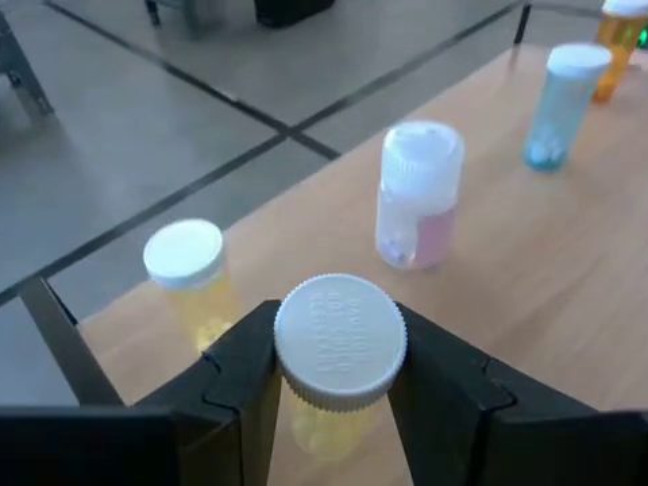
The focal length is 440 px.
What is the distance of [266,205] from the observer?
248mm

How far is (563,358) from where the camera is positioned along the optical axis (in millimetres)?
175

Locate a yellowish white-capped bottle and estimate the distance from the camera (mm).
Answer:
(338,343), 87 mm

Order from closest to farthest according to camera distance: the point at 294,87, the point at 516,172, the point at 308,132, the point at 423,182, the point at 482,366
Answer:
the point at 482,366 < the point at 423,182 < the point at 516,172 < the point at 308,132 < the point at 294,87

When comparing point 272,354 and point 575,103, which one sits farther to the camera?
point 575,103

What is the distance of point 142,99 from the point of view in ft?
8.089

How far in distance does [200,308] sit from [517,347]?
0.411 feet

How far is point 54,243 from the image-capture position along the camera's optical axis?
1.652 m

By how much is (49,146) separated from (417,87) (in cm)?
194.3

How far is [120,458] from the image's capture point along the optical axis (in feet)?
0.111

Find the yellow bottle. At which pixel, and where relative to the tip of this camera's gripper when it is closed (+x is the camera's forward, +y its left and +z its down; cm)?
(185, 267), offset (2.8, 4.8, -1.2)

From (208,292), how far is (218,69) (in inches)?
111.66

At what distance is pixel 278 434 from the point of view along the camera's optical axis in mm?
161

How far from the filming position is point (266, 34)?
3031 millimetres

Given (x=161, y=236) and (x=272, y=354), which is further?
(x=161, y=236)

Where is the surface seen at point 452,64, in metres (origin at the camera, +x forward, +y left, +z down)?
(2.519, -0.726, -1.012)

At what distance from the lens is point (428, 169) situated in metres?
0.172

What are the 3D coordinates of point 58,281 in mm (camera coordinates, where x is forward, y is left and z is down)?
(1511, 956, 139)

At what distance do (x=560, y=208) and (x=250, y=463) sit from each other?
0.222 meters
